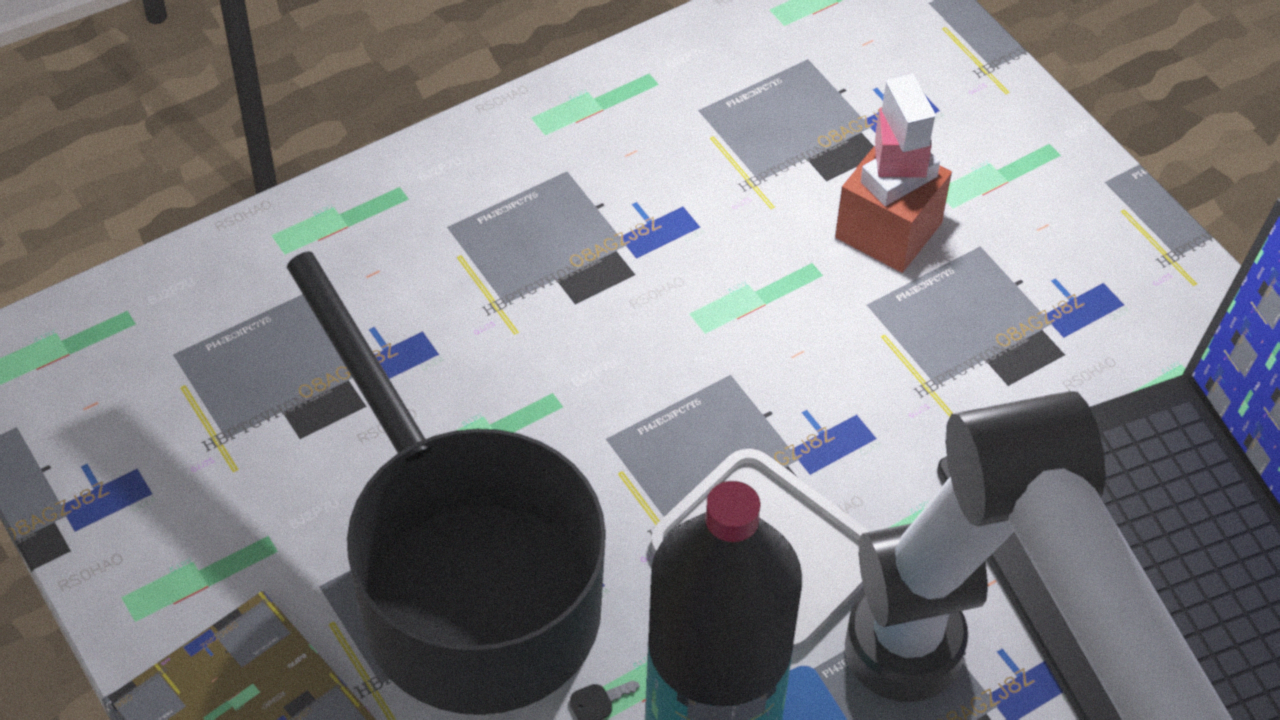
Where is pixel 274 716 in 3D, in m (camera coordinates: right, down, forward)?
(-0.242, 0.236, 1.474)

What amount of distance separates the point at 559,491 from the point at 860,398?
0.836 ft

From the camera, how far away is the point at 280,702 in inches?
58.29

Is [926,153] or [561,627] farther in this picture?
[926,153]

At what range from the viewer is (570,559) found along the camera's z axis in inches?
61.32

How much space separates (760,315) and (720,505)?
1.589ft

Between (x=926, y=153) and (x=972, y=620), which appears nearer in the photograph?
(x=972, y=620)

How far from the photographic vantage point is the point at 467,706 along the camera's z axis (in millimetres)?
1480

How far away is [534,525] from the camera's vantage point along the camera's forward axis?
61.94 inches

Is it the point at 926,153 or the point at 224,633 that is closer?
the point at 224,633

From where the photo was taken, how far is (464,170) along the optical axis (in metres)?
1.771

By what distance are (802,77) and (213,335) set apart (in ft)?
1.734

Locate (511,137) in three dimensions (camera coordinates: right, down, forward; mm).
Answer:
(-103, -179, 1793)

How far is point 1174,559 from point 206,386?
0.709 meters

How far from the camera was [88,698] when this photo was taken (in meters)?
2.391

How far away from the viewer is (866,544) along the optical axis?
142.9cm

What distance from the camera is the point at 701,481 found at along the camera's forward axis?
5.257ft
